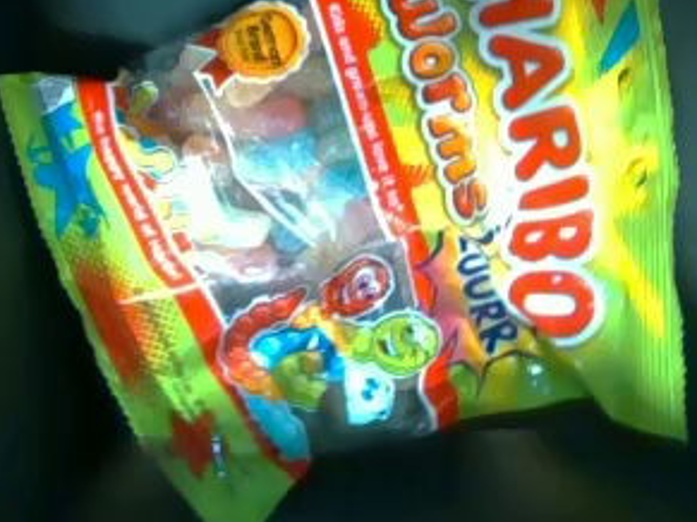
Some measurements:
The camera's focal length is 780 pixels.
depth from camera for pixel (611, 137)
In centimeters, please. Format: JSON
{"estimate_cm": 19.9}
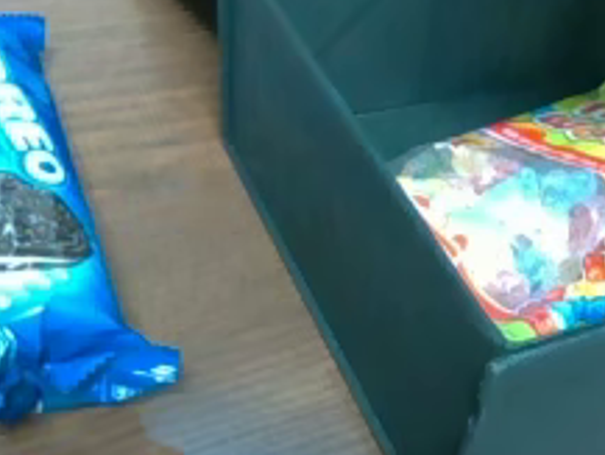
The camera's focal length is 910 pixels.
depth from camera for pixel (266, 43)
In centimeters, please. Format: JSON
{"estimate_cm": 28.1}
